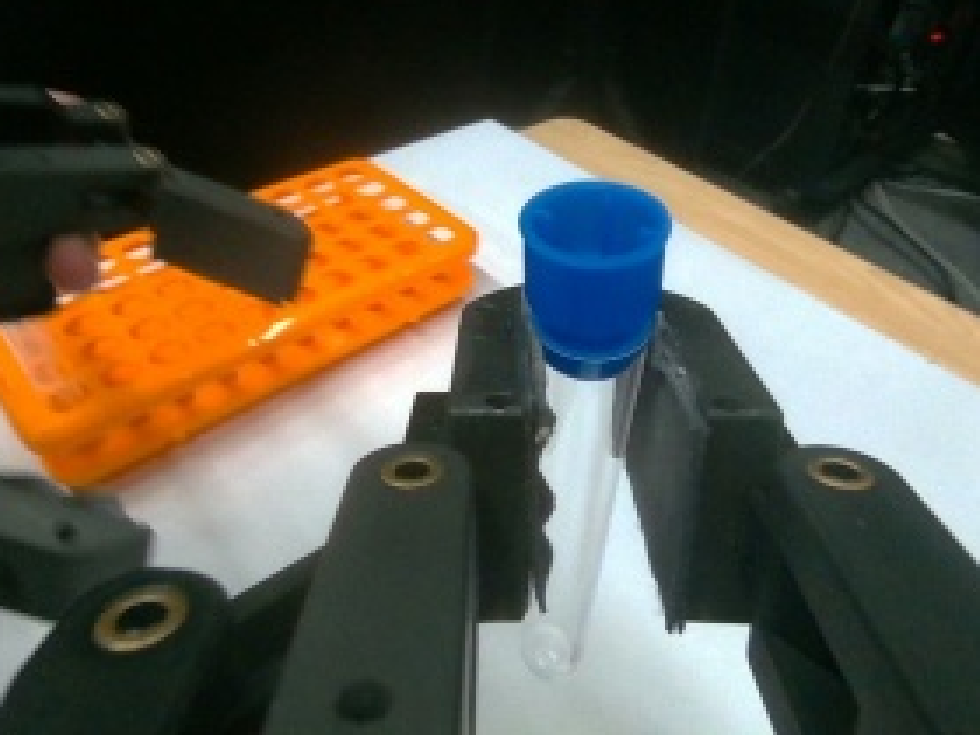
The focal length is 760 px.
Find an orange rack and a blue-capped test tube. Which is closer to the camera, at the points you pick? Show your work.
Orange rack: at (159, 351), depth ≈ 34.8 cm
Blue-capped test tube: at (593, 222), depth ≈ 7.3 cm
Comparison: 7.3 < 34.8
Closer: blue-capped test tube
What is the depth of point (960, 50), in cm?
185.5
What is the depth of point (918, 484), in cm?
36.1
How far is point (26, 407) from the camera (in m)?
0.315
